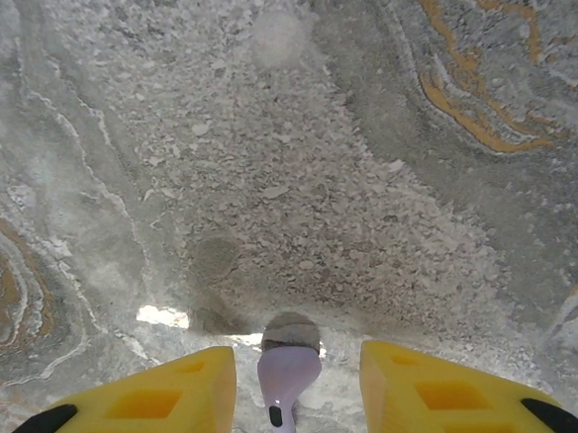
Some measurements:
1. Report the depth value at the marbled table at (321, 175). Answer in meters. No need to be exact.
0.09 m
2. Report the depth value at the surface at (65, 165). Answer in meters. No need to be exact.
0.09 m
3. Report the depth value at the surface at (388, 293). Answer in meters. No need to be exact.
0.10 m
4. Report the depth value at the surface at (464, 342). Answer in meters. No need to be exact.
0.10 m
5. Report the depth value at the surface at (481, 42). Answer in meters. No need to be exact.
0.08 m
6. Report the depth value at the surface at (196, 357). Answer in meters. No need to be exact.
0.08 m
